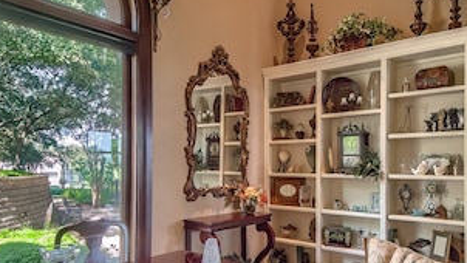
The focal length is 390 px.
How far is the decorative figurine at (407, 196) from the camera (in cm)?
379.1
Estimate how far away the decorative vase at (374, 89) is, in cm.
394.9
